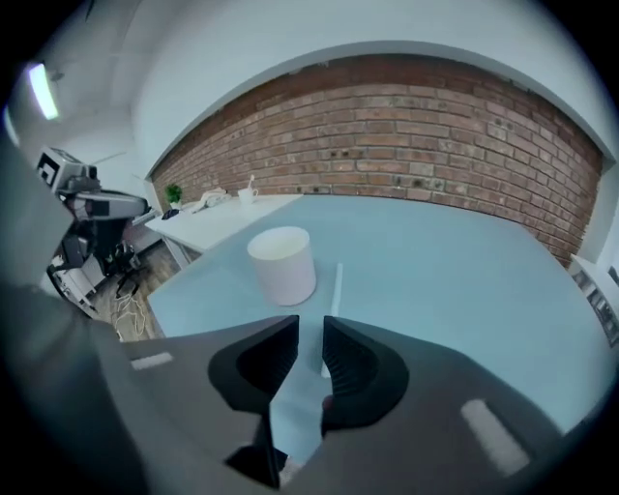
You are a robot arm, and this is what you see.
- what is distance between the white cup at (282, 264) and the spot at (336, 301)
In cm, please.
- They're about 9.1 cm apart.
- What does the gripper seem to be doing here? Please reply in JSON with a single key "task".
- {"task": "reaching towards a thin white stick-like object lying on the table, near a white cup"}
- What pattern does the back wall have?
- Rows of reddish-brown bricks
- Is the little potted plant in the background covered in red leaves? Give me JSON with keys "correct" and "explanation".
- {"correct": false, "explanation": "The small plant's leaves are green, not red."}
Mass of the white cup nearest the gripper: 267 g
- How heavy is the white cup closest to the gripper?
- The white cup closest to the gripper has a mass of 267 g.
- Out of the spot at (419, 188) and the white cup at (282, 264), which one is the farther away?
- Looks like the spot at (419, 188).
